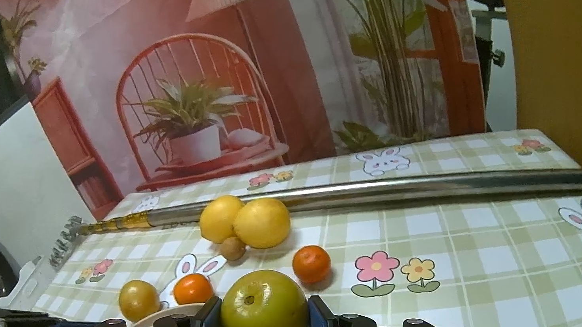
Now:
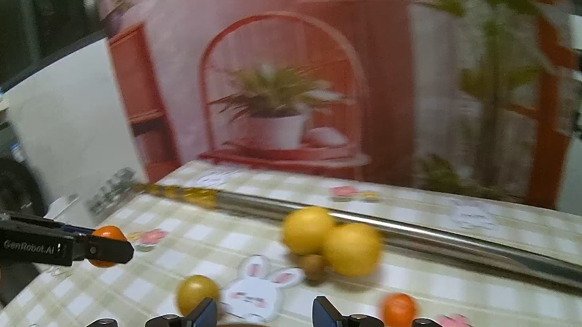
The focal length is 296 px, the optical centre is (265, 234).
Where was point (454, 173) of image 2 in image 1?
[372, 134]
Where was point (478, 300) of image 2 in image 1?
[397, 232]
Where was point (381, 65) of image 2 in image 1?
[274, 56]
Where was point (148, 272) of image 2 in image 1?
[101, 296]
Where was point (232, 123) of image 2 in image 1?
[157, 150]
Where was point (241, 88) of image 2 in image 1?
[157, 115]
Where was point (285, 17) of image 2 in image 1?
[178, 38]
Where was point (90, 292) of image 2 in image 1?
out of view
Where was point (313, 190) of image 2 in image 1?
[234, 186]
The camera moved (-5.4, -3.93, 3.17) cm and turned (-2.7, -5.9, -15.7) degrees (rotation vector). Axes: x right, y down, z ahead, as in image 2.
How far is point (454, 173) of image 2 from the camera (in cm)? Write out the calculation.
Match in image 1: (372, 134)
Lens distortion: too large to triangulate
Depth ≈ 54.6 cm
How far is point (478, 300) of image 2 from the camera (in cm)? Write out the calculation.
Match in image 1: (397, 232)
Lens distortion: too large to triangulate
Depth ≈ 23.2 cm
